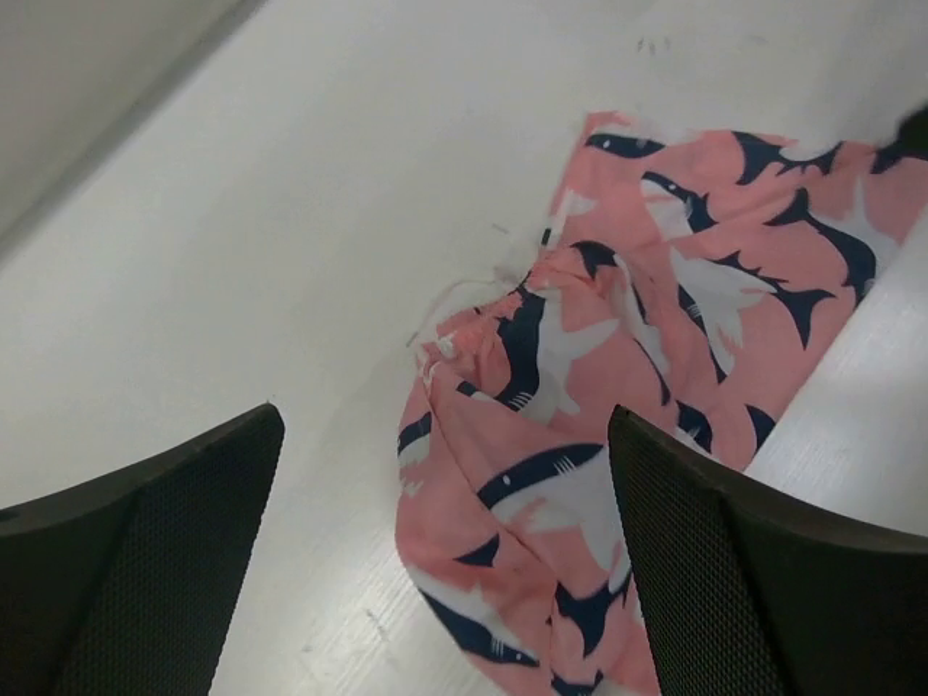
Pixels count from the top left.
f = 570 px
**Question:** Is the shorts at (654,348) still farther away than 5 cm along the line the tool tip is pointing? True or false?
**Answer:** True

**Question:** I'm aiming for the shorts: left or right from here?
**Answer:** Right

